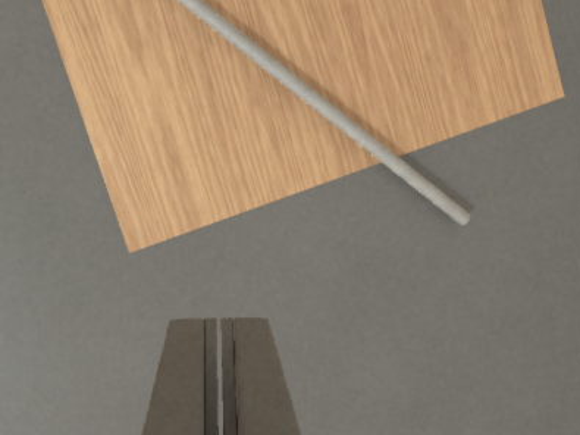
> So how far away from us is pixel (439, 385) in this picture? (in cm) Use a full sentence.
The distance between the camera and pixel (439, 385) comes out to 40.5 cm.
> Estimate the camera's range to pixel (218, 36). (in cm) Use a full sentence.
The depth at pixel (218, 36) is 34.7 cm.
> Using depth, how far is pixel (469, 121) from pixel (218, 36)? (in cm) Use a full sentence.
The Euclidean distance from pixel (469, 121) to pixel (218, 36) measures 12.4 cm.
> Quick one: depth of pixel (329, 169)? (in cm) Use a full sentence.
The distance between the lens and pixel (329, 169) is 37.1 cm.
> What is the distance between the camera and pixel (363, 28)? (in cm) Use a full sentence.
Pixel (363, 28) lies at roughly 36.6 cm from the camera.
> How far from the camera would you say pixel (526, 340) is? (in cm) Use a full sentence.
The camera is separated from pixel (526, 340) by 41.4 cm.
